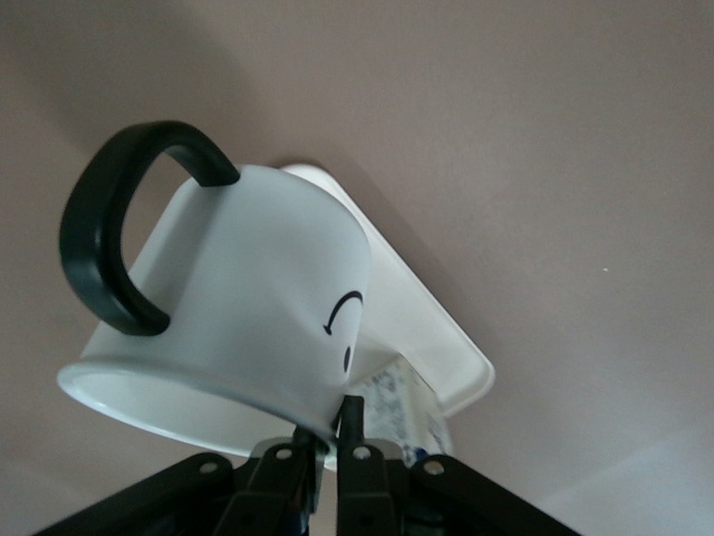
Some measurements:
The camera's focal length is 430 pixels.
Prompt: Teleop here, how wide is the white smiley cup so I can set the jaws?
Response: 3.7 in

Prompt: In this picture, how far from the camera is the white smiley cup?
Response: 4.7 in

